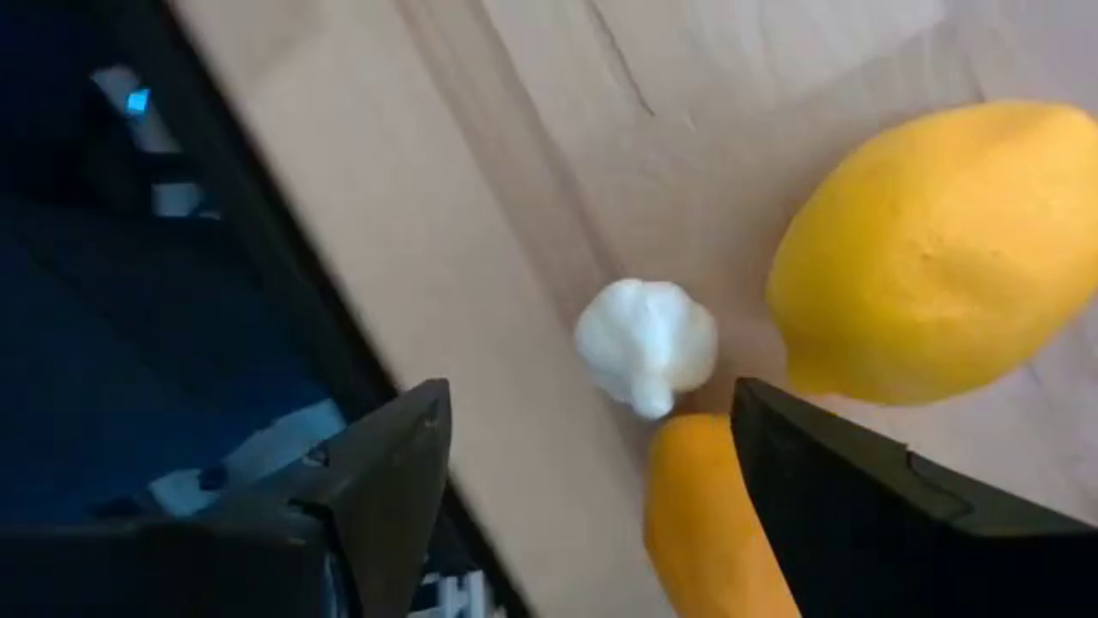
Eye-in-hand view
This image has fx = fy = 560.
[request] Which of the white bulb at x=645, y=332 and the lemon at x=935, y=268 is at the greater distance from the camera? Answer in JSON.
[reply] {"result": "white bulb"}
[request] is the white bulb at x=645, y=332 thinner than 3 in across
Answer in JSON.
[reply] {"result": true}
